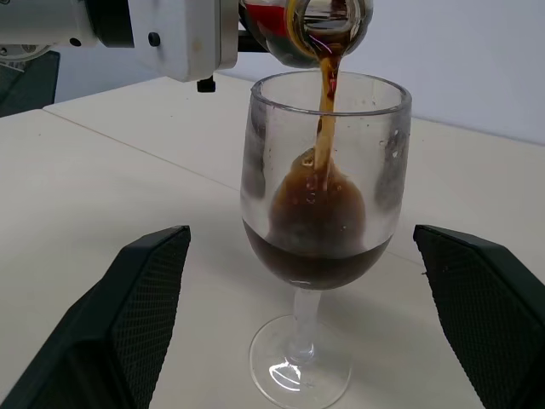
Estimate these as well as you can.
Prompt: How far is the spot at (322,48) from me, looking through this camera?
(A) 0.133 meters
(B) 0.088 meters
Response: (A)

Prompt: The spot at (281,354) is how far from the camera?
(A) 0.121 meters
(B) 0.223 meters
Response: (B)

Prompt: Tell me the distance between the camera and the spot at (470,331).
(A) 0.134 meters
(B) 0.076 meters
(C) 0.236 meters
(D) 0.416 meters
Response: (B)

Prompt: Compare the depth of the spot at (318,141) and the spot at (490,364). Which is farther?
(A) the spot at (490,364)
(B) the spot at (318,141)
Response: (B)

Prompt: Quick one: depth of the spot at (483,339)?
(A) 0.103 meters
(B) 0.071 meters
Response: (B)

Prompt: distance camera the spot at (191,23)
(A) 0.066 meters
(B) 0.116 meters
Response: (B)

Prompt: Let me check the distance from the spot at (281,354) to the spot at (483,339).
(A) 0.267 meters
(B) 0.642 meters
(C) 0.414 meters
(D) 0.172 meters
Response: (D)

